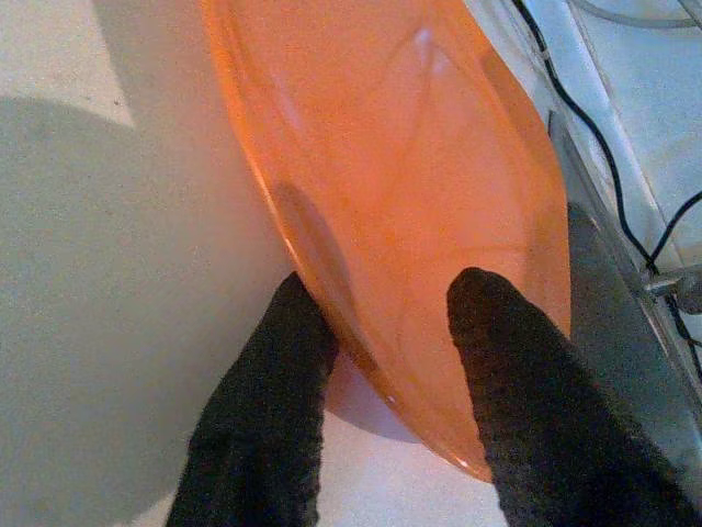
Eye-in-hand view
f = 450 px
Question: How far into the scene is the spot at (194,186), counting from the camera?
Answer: 0.099 metres

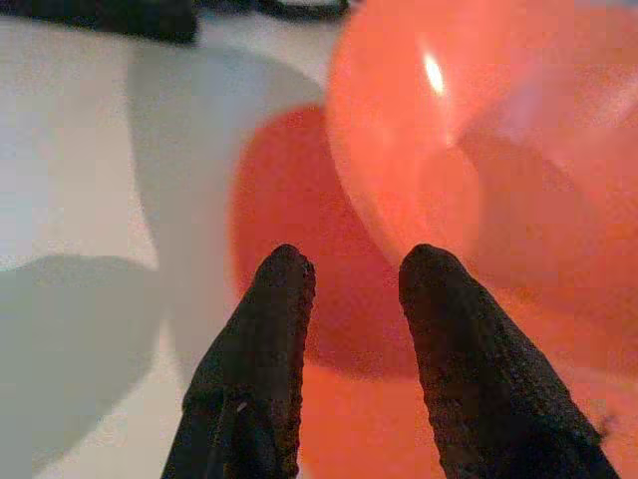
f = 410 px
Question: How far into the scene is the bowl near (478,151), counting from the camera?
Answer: 0.203 metres

